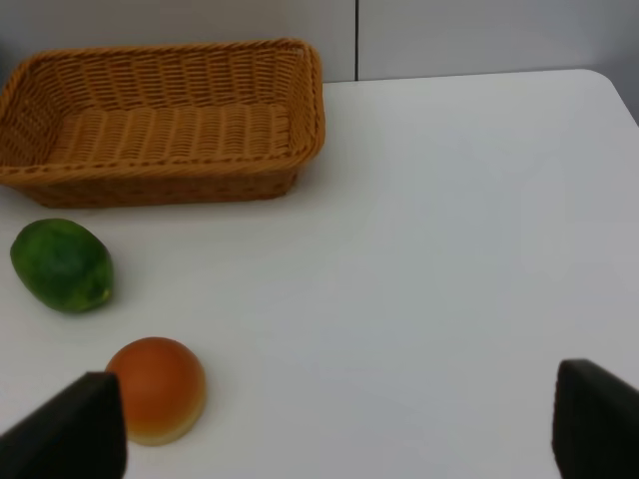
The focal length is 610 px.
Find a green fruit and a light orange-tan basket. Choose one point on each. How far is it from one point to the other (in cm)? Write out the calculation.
Green fruit: at (61, 261), depth ≈ 43.9 cm
Light orange-tan basket: at (218, 122), depth ≈ 63.9 cm
Offset in the image plane ≈ 16.0 cm
Depth offset = 63.9 - 43.9 = 20.0 cm
Distance = √(offset in the image plane² + depth offset²) = √(16.0² + 20.0²) = 25.6 cm
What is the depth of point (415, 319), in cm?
46.3
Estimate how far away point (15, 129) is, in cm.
56.4
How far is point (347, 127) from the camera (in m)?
0.626
